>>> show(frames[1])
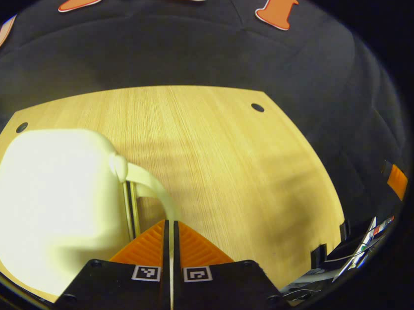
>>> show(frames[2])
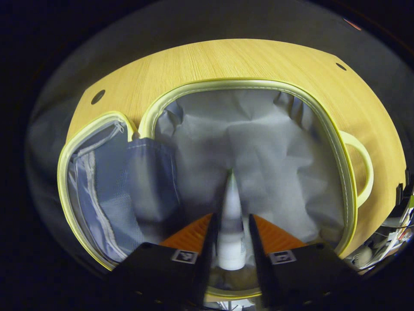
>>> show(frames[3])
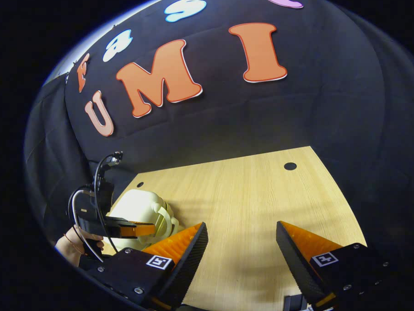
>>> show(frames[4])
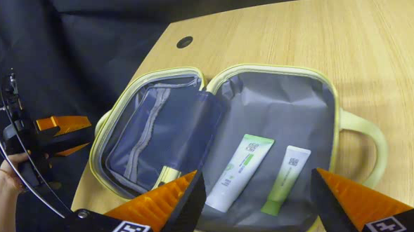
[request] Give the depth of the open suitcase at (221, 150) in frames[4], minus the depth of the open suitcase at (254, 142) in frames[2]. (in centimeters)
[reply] 20
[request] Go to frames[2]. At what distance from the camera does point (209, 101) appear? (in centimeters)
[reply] 17
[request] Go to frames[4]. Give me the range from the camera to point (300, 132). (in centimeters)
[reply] 34
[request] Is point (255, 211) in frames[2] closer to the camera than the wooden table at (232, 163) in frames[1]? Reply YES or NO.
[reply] YES
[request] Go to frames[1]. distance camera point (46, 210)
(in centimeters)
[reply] 9
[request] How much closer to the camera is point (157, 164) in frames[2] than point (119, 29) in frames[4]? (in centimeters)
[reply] 63
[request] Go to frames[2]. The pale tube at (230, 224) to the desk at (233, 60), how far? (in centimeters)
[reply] 36
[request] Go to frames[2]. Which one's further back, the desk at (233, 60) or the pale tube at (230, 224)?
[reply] desk
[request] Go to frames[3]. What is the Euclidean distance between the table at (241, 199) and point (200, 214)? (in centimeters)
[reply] 16
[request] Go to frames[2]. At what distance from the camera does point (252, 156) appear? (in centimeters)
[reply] 18
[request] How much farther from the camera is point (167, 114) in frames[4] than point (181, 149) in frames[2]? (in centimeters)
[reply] 28
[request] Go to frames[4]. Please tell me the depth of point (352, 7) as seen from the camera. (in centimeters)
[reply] 43
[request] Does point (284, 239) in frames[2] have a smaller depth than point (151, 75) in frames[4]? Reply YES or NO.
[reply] YES
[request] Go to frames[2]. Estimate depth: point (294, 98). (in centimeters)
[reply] 14
